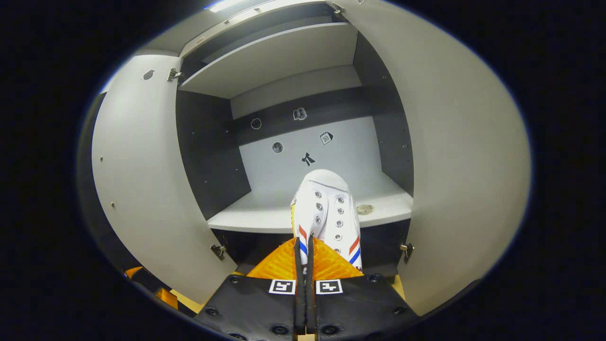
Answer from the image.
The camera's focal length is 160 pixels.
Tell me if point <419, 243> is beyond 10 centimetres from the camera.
yes
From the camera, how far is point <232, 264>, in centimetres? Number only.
32.9
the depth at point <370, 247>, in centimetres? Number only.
34.7
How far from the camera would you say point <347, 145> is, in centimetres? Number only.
45.8
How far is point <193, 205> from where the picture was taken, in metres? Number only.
0.286
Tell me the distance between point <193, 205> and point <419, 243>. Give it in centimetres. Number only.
46.8
